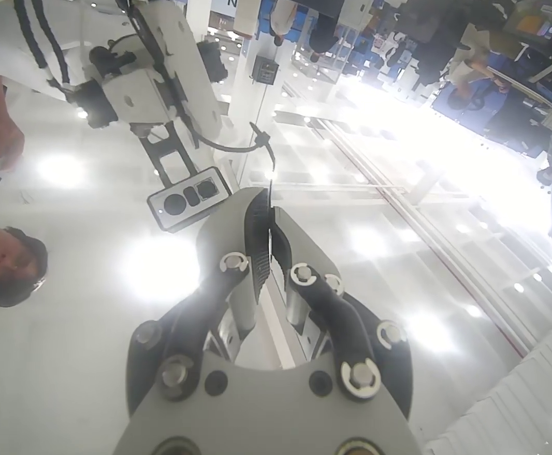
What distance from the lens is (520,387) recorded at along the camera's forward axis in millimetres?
3082

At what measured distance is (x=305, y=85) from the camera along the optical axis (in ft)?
22.845

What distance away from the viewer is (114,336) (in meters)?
3.228

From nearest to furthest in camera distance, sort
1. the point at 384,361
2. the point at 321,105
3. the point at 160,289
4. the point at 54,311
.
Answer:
the point at 384,361
the point at 54,311
the point at 160,289
the point at 321,105

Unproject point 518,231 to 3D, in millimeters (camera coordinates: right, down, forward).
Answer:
(5605, 101, 5481)

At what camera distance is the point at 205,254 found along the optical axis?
0.095 meters

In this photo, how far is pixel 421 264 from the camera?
17.095 ft

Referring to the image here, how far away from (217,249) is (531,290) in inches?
296.55

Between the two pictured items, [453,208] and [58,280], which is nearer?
[58,280]

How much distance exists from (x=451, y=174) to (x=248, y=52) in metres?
6.082

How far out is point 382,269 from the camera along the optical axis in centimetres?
501.4

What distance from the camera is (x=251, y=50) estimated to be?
588.3cm

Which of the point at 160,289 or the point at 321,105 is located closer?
the point at 160,289

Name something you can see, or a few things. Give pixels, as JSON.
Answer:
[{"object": "zip tie", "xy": [265, 141]}]

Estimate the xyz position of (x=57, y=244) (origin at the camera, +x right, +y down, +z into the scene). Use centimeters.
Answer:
(-339.9, 26.7, 367.3)

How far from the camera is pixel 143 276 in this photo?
12.865 ft

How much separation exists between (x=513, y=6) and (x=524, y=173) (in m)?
3.999

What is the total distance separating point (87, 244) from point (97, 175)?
162.3cm
